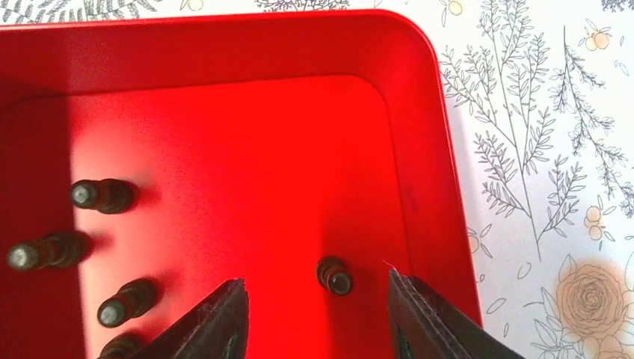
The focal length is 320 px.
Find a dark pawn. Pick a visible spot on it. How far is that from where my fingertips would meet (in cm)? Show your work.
Where the fingertips would meet: pixel (324, 296), depth ≈ 9.5 cm
Dark pawn: pixel (106, 194), depth ≈ 12.8 cm
Forward = object depth - fingertip depth = 12.8 - 9.5 = 3.3 cm
Right of the fingertips ≈ -8.7 cm
Down from the fingertips ≈ -2.9 cm
Straight-line distance = √(forward² + right² + down²) = √(3.3² + (-8.7)² + (-2.9)²) = 9.7 cm
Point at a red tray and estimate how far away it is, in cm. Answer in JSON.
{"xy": [267, 116], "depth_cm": 15.7}
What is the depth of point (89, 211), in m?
0.143
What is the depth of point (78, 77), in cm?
12.8
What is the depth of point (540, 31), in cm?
18.6
